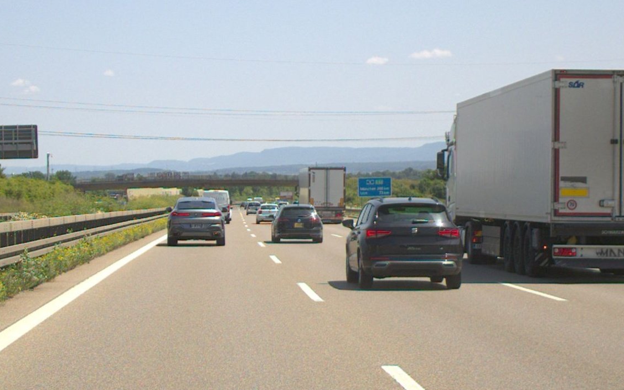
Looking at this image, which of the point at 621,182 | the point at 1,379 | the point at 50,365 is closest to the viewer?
the point at 1,379

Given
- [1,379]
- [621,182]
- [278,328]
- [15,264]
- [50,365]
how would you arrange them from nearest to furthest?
[1,379]
[50,365]
[278,328]
[15,264]
[621,182]

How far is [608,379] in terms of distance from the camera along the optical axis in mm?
16612

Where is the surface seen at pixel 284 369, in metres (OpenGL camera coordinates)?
(-0.24, -1.58, -17.20)

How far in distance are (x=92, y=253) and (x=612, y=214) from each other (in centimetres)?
1366

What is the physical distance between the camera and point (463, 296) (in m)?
30.2

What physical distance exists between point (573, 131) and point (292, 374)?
19.3 m

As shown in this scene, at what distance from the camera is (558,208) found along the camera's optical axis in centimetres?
3651

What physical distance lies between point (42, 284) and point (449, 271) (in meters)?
6.80

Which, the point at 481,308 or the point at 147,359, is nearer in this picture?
the point at 147,359

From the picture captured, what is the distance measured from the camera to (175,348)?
1946 cm

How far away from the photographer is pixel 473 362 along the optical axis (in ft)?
59.0

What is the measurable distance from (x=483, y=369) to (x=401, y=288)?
1372 centimetres

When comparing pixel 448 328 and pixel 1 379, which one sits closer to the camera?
pixel 1 379

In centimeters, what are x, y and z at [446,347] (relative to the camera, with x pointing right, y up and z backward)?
(141, -159, -1991)

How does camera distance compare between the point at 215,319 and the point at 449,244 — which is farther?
the point at 449,244

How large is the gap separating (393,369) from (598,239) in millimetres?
18361

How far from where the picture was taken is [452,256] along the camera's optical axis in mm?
31025

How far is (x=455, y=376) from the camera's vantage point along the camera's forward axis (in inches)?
657

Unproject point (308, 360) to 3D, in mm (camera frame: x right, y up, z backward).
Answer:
(-39, -1588, -18307)

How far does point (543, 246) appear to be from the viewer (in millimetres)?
39219

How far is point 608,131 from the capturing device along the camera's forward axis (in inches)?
1364

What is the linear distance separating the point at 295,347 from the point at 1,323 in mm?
5072
